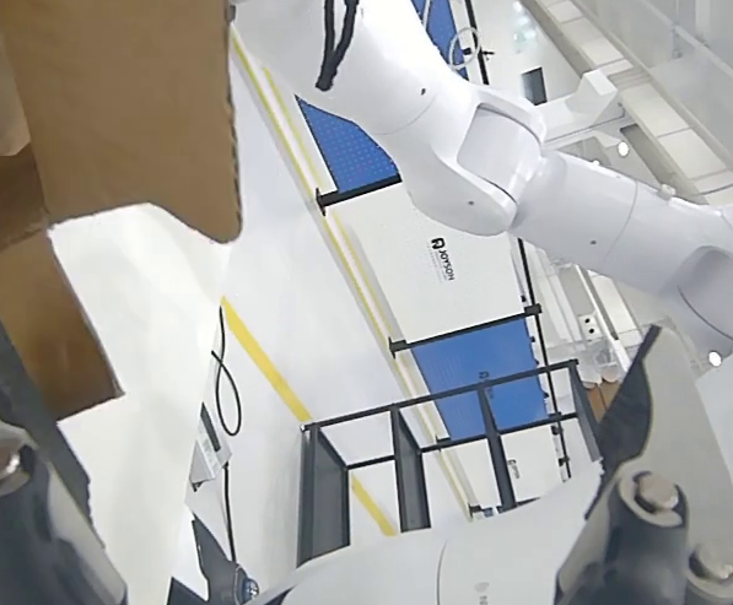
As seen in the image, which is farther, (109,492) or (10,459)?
(109,492)

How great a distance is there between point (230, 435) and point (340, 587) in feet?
4.53

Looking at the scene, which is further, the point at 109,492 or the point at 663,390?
the point at 109,492

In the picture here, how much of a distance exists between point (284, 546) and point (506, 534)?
5.541ft

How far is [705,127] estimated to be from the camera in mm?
5194

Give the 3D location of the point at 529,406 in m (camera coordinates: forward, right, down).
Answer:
(3.463, 0.951, 0.608)

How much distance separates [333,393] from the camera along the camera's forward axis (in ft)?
9.59

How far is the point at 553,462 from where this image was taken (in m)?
4.21

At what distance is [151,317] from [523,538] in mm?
354

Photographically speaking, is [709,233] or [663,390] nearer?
[663,390]

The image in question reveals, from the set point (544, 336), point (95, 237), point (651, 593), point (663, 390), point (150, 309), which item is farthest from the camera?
point (544, 336)

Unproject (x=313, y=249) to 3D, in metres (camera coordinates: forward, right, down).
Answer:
(3.273, -0.294, -0.293)

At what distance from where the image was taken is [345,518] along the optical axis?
2.35 meters

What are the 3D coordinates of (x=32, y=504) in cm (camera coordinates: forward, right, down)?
(7.3, -4.3, 2.6)

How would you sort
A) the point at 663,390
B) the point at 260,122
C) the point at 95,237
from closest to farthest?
1. the point at 663,390
2. the point at 95,237
3. the point at 260,122

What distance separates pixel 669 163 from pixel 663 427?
19.252 ft

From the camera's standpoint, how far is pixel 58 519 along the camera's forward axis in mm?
76

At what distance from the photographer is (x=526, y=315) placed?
390.7 cm

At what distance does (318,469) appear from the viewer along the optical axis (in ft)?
7.59

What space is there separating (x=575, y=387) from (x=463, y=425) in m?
1.81

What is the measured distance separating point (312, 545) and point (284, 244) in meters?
1.38

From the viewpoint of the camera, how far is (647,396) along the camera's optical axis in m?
0.10

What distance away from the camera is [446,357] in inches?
157.59
